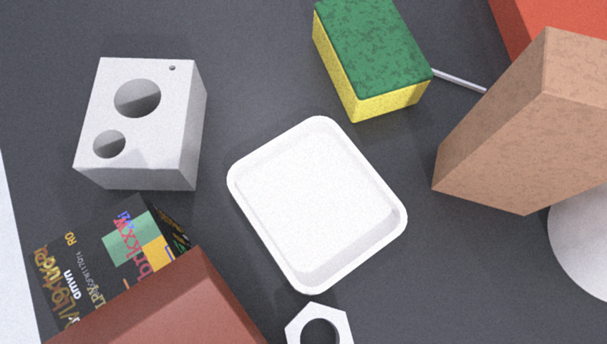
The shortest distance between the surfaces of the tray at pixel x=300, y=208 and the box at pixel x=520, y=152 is 32mm.
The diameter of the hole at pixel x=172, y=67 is 5mm.
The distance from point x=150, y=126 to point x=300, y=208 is 116mm.
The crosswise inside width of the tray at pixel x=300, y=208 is 87mm.
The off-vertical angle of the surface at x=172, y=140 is 90°.
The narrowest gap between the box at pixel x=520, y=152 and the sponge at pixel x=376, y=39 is 41mm.
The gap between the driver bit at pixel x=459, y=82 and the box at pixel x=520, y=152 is 60mm.
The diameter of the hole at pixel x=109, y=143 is 21mm.
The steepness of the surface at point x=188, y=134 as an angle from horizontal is 90°.
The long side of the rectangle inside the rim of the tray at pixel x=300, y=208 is 100mm.
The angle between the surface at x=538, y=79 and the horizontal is 90°.
